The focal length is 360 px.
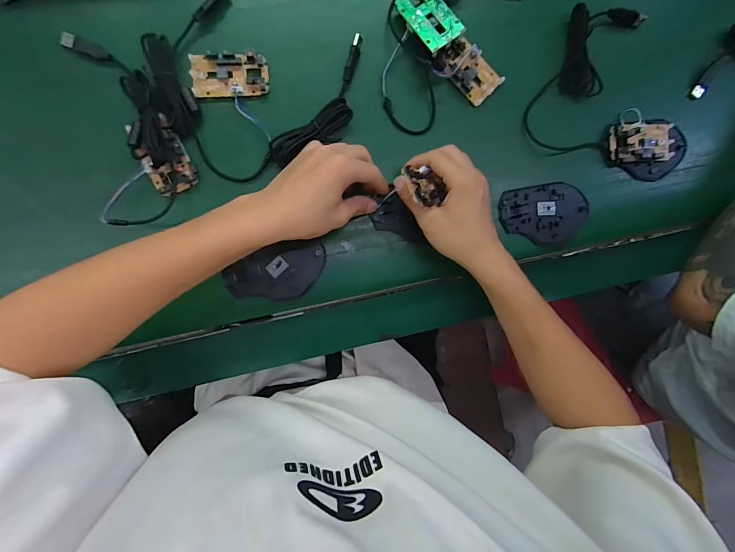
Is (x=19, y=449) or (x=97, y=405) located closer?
(x=19, y=449)

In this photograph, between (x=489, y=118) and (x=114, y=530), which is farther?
(x=489, y=118)

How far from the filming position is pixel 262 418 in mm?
360

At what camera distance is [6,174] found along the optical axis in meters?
0.382

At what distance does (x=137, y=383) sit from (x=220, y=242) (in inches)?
8.04

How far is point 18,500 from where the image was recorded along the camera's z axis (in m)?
0.194

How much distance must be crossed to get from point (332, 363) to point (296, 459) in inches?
8.17

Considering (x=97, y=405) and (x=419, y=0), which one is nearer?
(x=97, y=405)

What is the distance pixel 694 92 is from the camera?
0.489 metres

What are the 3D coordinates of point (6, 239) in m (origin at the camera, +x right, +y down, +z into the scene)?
(-0.386, -0.039, 0.389)

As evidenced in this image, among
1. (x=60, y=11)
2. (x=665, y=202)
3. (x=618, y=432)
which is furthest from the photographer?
(x=665, y=202)

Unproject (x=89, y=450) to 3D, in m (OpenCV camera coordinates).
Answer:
(-0.182, 0.113, 0.237)

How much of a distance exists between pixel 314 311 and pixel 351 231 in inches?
3.98

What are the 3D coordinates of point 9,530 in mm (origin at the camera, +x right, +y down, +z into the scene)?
(-182, 130, 185)

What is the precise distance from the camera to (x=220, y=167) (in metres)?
0.400

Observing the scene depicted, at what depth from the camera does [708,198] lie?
1.588ft

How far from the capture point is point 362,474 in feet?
0.931

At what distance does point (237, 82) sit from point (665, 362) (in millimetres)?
772

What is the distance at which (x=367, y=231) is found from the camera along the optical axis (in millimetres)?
418

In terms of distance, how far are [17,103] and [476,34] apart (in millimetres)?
518

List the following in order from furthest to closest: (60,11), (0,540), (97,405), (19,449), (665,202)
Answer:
1. (665,202)
2. (60,11)
3. (97,405)
4. (19,449)
5. (0,540)

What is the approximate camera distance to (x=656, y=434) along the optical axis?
53.04 inches

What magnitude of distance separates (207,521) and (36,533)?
0.276 ft
